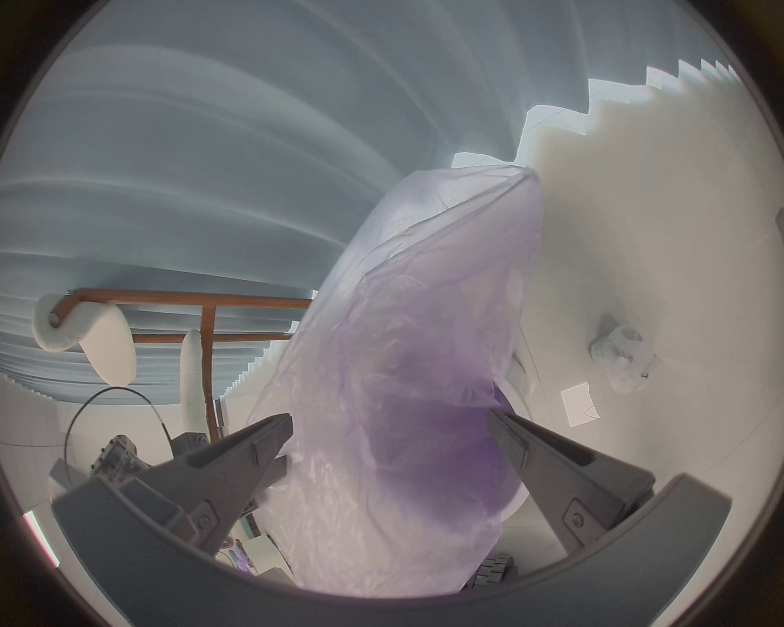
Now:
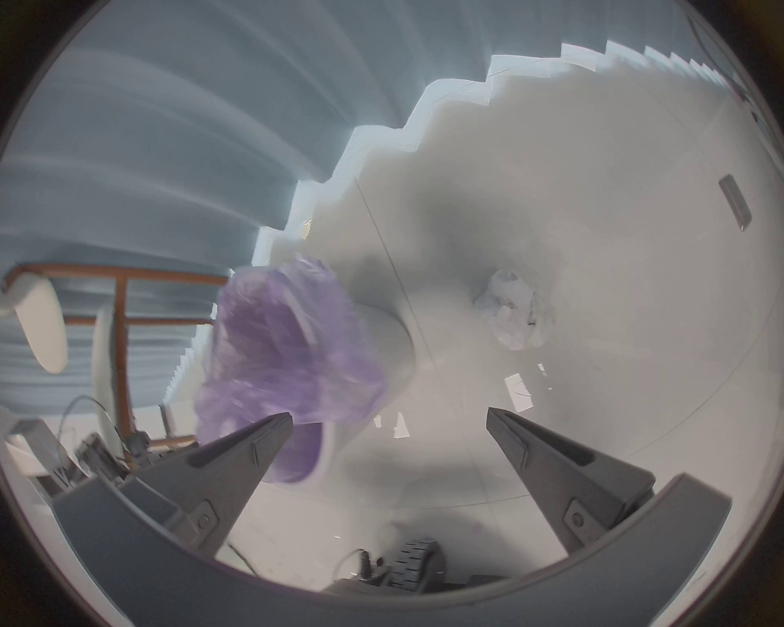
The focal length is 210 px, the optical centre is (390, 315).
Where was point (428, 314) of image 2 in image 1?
[545, 355]
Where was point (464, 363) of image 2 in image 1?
[575, 402]
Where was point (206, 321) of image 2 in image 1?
[283, 336]
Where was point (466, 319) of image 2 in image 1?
[580, 362]
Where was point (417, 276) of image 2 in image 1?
[536, 317]
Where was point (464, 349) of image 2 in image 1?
[576, 389]
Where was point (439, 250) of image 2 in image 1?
[558, 293]
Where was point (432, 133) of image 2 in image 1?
[539, 164]
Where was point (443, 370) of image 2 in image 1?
[555, 407]
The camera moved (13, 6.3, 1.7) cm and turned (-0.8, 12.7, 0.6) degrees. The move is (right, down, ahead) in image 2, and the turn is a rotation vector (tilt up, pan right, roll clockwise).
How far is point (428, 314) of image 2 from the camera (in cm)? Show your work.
In image 1: (545, 355)
Lens distortion: too large to triangulate
Depth by eye ≈ 34.0 cm
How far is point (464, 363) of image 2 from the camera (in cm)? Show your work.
In image 1: (575, 402)
Lens distortion: too large to triangulate
Depth by eye ≈ 31.0 cm
